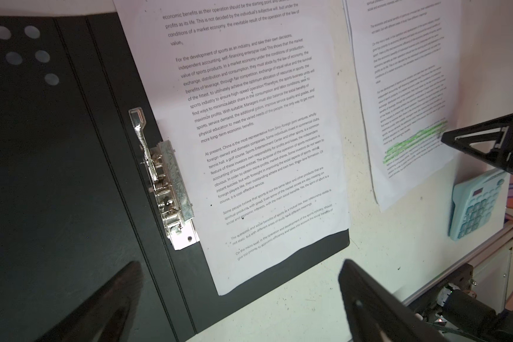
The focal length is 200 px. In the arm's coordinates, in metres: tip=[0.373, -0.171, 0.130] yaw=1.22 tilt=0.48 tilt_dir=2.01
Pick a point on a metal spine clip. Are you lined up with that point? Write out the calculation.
Metal spine clip: at (167, 188)
Spot straight below the gripper: (195, 199)
Offset right in the image: about -0.027 m
Offset up in the image: about 0.015 m
Image right, in the arm's axes = (cos(yaw), sin(yaw)) = (cos(1.22), sin(1.22)) = (0.344, 0.939)
Image up, in the arm's axes = (-sin(yaw), cos(yaw)) = (-0.939, 0.344)
Move = offset right * image right + offset up * image up = -0.027 * (0.344, 0.939) + 0.015 * (-0.939, 0.344) = (-0.023, -0.020) m
New position = tip + move = (0.373, -0.171) + (-0.023, -0.020) = (0.350, -0.191) m
Length of the move = sqrt((-0.023)^2 + (-0.020)^2) = 0.030 m
Lined up (within 0.02 m)? 0.030 >= 0.02, so no
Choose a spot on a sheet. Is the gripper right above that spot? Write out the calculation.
Sheet: at (232, 50)
Spot straight below the gripper: (195, 199)
Offset right in the image: about 0.039 m
Offset up in the image: about 0.138 m
Image right, in the arm's axes = (cos(yaw), sin(yaw)) = (cos(1.22), sin(1.22)) = (0.344, 0.939)
Image up, in the arm's axes = (-sin(yaw), cos(yaw)) = (-0.939, 0.344)
Move = offset right * image right + offset up * image up = 0.039 * (0.344, 0.939) + 0.138 * (-0.939, 0.344) = (-0.116, 0.084) m
New position = tip + move = (0.373, -0.171) + (-0.116, 0.084) = (0.257, -0.087) m
Length of the move = sqrt((-0.116)^2 + 0.084^2) = 0.143 m
Lined up (within 0.02 m)? 0.143 >= 0.02, so no
